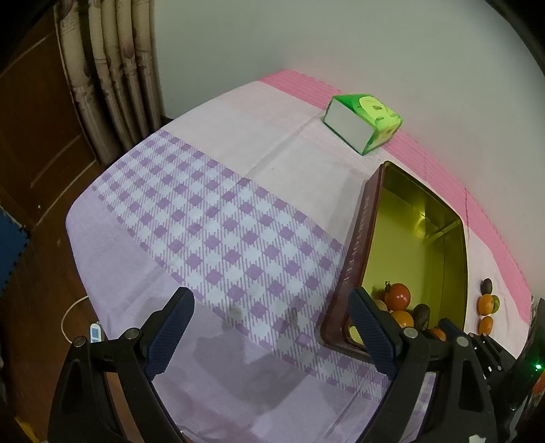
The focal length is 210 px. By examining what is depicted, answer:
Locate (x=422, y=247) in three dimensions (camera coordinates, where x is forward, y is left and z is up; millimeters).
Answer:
(250, -222, -23)

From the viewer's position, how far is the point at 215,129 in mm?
280

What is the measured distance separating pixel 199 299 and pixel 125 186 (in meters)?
0.170

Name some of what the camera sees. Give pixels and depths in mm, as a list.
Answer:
- gold tin (414, 239): 253 mm

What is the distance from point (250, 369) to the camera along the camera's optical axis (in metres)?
0.158

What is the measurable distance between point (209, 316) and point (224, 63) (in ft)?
2.369

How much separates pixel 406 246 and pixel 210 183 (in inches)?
10.52

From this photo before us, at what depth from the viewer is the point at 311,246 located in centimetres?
22.1

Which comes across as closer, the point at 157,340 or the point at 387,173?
the point at 157,340

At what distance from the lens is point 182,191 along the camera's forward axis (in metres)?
0.225

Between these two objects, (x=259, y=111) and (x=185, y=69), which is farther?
(x=185, y=69)

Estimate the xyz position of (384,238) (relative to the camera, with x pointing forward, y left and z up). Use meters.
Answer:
(0.242, -0.145, -0.009)

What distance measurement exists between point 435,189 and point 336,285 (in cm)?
32.8

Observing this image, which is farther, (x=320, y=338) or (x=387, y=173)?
(x=387, y=173)

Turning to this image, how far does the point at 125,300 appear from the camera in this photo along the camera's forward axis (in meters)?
0.161

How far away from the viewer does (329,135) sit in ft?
1.049

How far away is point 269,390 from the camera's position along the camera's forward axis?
15.1 cm

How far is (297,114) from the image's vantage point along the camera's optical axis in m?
0.333
